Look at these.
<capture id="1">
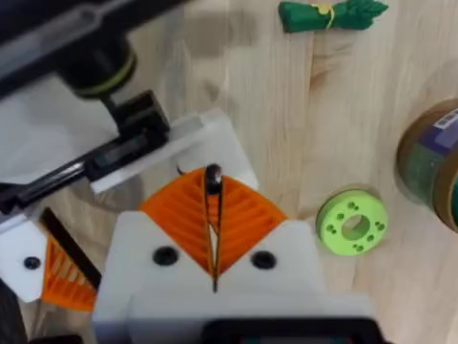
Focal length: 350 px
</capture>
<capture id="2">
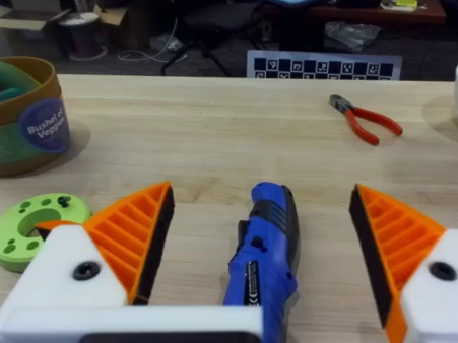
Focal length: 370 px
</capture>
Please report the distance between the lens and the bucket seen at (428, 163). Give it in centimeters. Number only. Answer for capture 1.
38.7
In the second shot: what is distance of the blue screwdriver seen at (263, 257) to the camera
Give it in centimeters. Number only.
30.0
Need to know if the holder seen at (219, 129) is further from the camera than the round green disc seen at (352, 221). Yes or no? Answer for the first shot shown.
No
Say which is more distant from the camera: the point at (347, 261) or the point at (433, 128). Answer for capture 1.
point at (347, 261)
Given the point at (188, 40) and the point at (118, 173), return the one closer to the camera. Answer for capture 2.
point at (118, 173)
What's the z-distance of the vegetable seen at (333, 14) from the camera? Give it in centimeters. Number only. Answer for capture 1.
35.0
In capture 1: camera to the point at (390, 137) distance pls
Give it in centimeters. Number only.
43.7
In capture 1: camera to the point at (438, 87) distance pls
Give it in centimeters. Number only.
42.5
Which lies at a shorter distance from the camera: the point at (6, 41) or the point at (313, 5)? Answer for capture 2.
point at (313, 5)
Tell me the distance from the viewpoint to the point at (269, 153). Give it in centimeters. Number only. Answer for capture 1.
41.4
